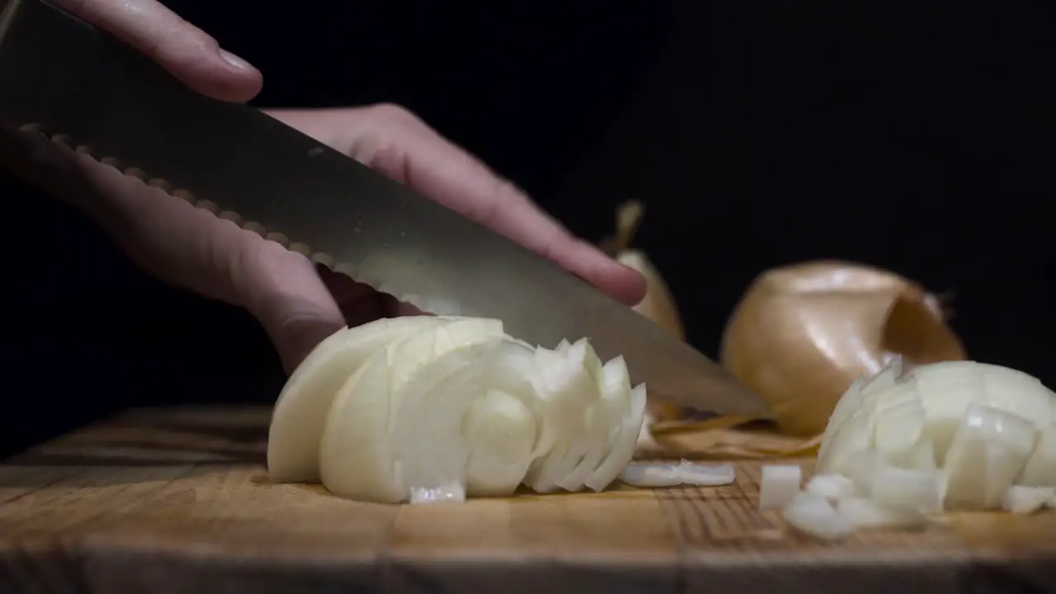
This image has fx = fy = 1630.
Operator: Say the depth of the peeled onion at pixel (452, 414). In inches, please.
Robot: 13.9 in
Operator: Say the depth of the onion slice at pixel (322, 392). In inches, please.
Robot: 14.2 in
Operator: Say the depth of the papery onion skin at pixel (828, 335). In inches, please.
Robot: 18.6 in
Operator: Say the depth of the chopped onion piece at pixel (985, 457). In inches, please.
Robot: 13.2 in
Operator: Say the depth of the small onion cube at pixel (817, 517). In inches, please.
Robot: 12.5 in
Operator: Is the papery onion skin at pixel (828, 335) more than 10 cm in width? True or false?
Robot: False
